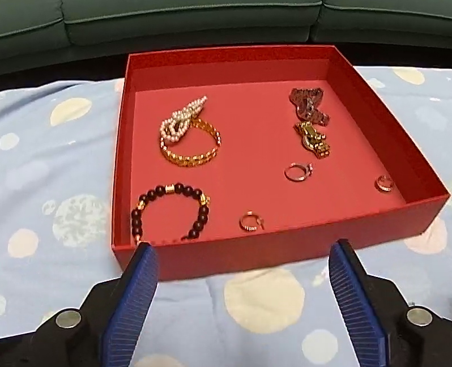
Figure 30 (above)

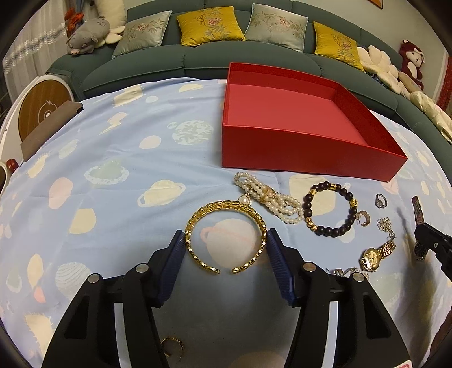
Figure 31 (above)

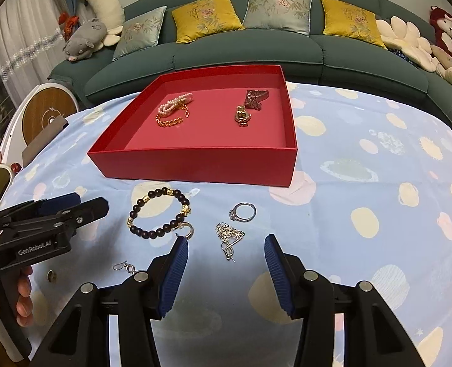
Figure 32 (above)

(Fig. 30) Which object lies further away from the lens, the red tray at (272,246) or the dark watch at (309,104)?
The dark watch.
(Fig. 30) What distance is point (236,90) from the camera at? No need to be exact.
39cm.
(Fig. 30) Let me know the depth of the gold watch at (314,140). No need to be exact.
32cm.
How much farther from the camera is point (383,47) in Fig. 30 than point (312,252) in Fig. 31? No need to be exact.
96cm.
